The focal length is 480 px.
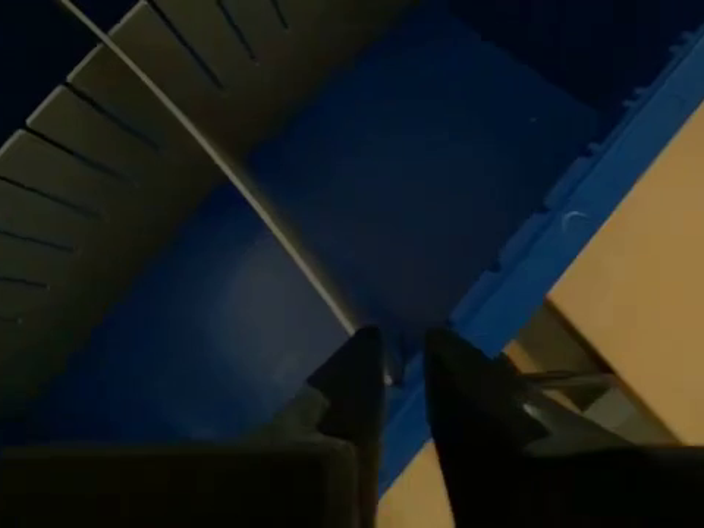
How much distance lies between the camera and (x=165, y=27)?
25.7cm

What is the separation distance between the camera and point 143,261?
39.9cm

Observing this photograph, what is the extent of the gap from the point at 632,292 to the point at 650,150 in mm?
227

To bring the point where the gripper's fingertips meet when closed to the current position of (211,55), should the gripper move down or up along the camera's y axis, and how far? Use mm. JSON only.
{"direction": "up", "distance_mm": 149}

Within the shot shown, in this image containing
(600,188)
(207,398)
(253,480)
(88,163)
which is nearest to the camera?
(253,480)

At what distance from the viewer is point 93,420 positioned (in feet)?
1.290

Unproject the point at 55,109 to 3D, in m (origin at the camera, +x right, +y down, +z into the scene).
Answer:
(-0.154, -0.080, 0.246)

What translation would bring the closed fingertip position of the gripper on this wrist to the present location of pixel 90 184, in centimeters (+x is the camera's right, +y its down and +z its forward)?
(-17.8, -6.9, 19.3)

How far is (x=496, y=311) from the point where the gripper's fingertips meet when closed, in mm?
92

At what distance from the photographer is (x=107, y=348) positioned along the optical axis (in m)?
0.405

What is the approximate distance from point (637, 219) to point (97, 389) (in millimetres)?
473

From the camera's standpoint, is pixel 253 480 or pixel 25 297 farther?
pixel 25 297

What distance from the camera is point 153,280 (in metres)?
0.404

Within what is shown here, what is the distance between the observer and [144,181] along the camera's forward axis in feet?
1.115

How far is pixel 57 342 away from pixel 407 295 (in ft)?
0.926

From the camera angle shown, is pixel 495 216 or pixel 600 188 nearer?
pixel 600 188

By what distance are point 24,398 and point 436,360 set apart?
42.4 cm

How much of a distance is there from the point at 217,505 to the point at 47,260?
34.1 centimetres

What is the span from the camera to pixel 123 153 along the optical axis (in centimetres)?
30.8

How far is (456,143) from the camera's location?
38.8 centimetres

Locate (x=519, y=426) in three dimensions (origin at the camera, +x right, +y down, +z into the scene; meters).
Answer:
(0.022, 0.022, 0.063)

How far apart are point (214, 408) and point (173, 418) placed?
0.035m

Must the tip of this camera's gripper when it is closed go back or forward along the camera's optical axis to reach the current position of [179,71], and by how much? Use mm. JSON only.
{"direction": "forward", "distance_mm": 177}

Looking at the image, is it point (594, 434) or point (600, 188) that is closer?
point (594, 434)

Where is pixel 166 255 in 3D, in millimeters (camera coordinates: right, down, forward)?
(-156, -7, 403)

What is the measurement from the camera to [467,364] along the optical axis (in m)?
0.083

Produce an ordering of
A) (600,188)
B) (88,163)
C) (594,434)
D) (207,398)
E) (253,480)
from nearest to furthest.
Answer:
(253,480)
(594,434)
(600,188)
(88,163)
(207,398)
